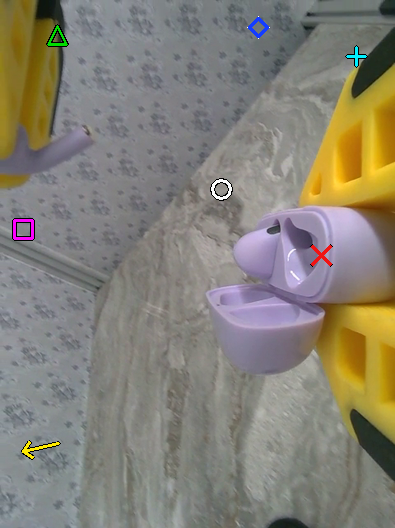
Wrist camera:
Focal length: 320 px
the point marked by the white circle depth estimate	0.54 metres
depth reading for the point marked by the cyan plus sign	0.42 metres
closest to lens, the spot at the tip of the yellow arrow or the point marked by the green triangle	the point marked by the green triangle
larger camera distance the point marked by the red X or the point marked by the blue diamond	the point marked by the blue diamond
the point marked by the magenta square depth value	0.74 metres
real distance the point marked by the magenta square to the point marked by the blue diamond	0.65 metres
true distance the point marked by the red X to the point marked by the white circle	0.49 metres
